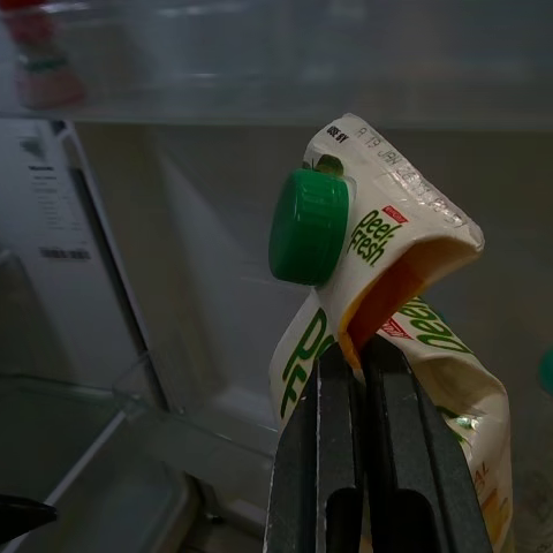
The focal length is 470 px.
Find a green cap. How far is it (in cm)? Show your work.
Pixel: (307, 228)
Edge pixels: (297, 283), (320, 172)
Span in pixels = sqrt((320 - 297)^2 + (283 - 172)^2) = 113 px
Real span: about 2.5 cm
Depth = focal length * real span / span in pixels = 470 * 2.5 / 113 = 10.4 cm
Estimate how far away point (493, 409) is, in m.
0.10
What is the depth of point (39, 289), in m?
0.51
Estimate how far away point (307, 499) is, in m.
0.07
